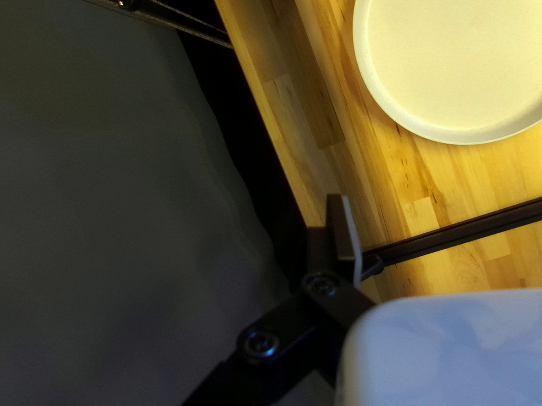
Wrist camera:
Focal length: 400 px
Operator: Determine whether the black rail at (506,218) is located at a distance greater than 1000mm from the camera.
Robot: no
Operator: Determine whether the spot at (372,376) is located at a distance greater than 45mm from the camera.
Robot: yes
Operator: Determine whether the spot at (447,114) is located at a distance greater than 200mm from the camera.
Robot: yes
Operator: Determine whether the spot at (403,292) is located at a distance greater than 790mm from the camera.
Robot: no
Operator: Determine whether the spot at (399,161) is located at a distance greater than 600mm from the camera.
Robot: no
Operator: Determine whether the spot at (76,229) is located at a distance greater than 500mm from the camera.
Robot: no
